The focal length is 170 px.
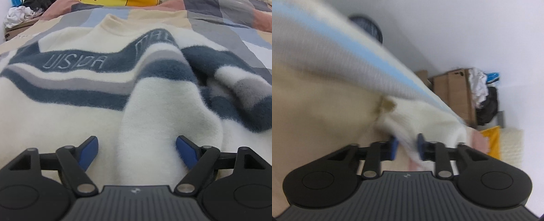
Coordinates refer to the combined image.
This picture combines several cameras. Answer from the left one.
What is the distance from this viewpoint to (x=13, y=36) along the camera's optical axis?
0.93 meters

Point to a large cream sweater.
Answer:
(47, 117)

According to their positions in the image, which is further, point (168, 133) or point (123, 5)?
point (123, 5)

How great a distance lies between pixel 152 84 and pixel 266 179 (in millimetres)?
125

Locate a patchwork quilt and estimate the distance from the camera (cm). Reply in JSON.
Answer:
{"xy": [259, 32], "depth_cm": 54.5}

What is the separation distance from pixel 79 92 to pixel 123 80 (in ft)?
0.22

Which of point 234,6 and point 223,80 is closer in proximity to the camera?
point 223,80

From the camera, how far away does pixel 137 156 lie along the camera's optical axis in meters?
0.13

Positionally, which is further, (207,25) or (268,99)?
(207,25)

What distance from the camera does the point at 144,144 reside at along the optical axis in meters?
0.14

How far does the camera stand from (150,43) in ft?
0.79

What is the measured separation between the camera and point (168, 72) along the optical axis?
16.4 centimetres

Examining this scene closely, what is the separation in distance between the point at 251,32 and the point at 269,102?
60.3cm

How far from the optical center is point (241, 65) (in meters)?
0.20

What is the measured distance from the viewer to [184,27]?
1.686 feet

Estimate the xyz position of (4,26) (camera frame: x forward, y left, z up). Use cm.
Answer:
(90.5, 103.4, 63.1)

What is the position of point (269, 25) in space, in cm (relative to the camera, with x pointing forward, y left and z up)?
(54.4, -64.4, 38.9)

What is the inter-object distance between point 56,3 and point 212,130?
3.350 feet

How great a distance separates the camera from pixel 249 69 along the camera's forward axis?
198 mm
